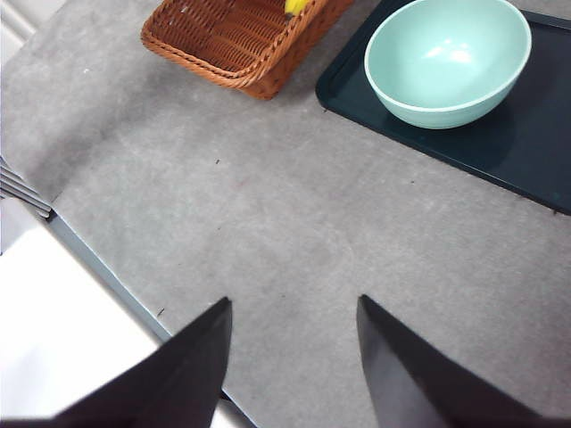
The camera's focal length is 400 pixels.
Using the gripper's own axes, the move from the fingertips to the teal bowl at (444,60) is 5.5 inches right, 2.7 inches up and 11.5 inches forward.
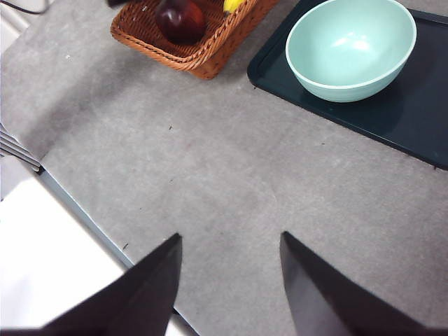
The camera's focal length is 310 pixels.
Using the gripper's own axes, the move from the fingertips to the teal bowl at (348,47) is 5.5 inches right, 2.7 inches up and 11.5 inches forward.
